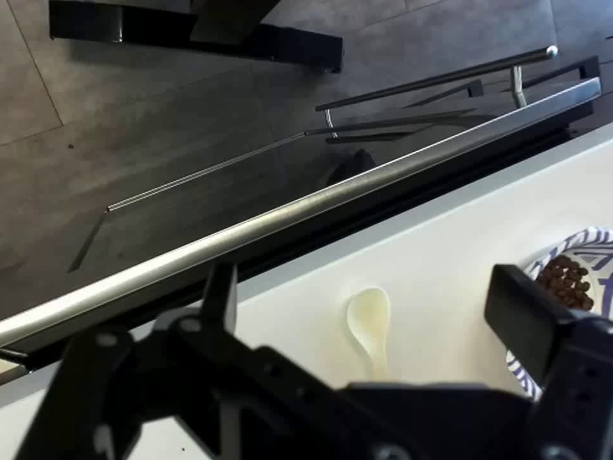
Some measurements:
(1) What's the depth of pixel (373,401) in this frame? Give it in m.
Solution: 0.090 m
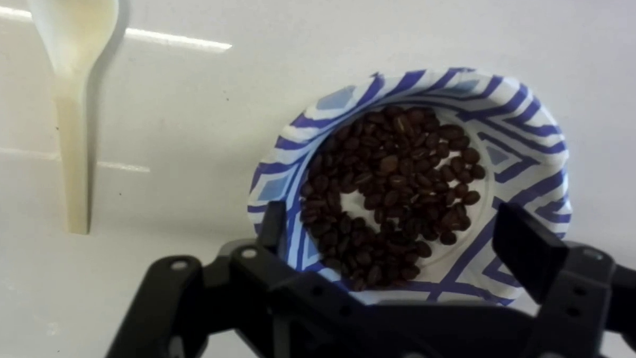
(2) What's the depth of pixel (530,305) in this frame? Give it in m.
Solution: 0.247 m
